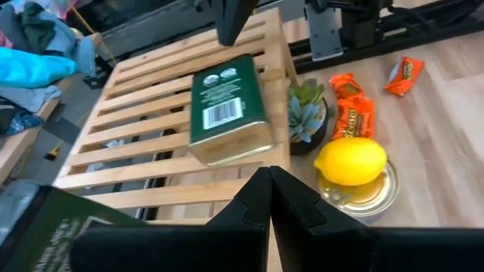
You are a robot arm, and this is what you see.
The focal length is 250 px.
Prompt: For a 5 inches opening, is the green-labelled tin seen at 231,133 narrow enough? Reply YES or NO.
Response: YES

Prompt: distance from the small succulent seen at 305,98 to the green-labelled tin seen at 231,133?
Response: Close to 6.2 inches.

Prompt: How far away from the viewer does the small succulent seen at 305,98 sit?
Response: Somewhere near 11.4 inches.

